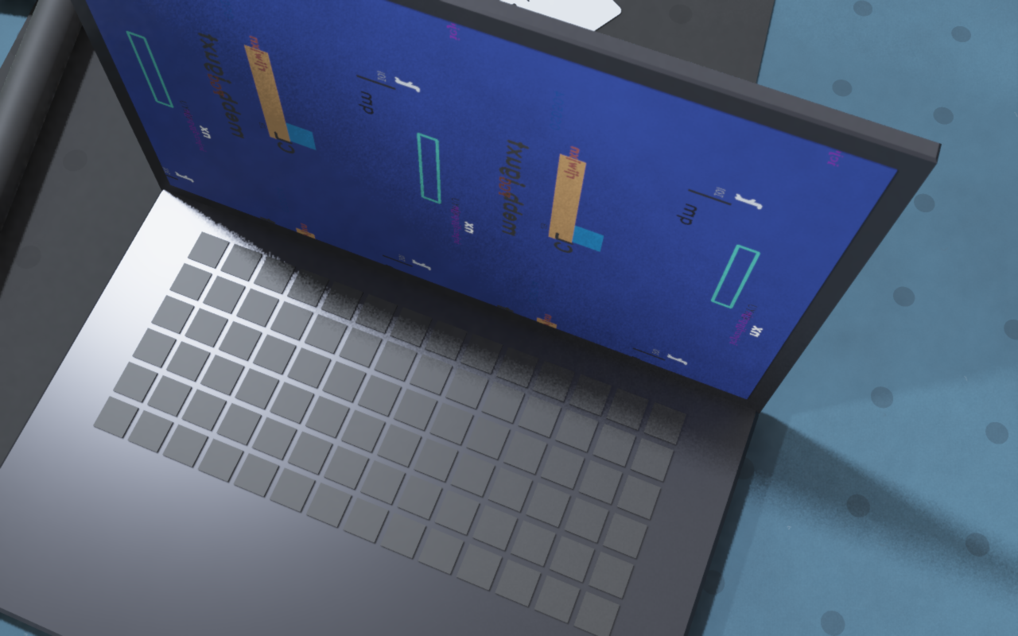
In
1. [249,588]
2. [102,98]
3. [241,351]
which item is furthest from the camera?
[102,98]

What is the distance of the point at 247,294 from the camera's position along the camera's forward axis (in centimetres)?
49.5

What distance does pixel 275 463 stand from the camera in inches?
18.36

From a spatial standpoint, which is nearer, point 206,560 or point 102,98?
point 206,560

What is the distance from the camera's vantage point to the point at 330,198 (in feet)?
1.496

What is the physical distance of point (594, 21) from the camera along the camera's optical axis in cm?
56.5

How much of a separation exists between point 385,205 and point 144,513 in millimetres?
183

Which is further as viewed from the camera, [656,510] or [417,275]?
[417,275]

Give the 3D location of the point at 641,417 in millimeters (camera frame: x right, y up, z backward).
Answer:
(64, -48, -471)

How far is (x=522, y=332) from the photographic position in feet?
1.600

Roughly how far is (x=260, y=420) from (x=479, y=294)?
12.2 centimetres

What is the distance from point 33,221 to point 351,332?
189mm

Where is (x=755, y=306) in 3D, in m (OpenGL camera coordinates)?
(0.099, 0.005, -0.397)

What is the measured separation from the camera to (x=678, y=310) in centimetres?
42.2

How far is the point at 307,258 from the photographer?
1.650ft

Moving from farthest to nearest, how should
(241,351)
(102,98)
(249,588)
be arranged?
(102,98) → (241,351) → (249,588)

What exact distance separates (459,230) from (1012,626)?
1.019 feet

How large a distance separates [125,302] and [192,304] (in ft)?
0.113

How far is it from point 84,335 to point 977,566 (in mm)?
445

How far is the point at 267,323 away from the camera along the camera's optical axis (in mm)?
491

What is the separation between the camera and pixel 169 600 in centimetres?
44.5

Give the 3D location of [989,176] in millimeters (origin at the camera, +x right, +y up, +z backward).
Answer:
(259, 76, -530)

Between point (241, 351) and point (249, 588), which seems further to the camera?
point (241, 351)
